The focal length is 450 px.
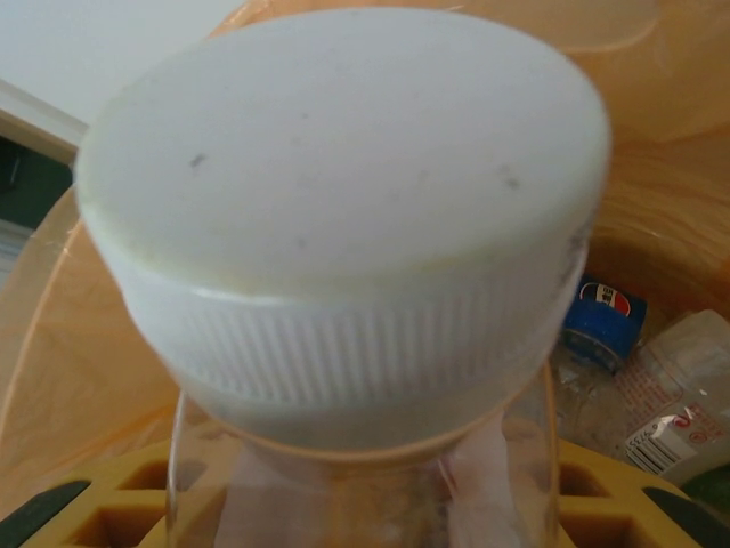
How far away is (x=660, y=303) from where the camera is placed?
24.7cm

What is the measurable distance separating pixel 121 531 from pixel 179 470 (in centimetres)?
1.1

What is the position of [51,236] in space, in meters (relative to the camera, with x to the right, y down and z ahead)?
(-0.104, -0.011, 0.149)

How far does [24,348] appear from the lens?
0.145m

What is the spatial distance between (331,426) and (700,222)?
0.591 feet

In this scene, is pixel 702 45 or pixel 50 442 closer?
pixel 702 45

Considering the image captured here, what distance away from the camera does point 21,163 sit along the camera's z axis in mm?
3153

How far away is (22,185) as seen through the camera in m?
3.046

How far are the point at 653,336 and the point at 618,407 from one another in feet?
0.176

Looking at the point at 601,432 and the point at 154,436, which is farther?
the point at 601,432

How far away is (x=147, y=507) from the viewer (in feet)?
0.192

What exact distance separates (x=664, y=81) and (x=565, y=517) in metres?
0.122

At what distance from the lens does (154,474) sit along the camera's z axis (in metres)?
0.070

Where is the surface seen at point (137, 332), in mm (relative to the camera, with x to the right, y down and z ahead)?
(-88, 24, 175)

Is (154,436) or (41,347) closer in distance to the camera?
(41,347)

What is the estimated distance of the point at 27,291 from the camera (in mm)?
148

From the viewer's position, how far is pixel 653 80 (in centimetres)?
12.6
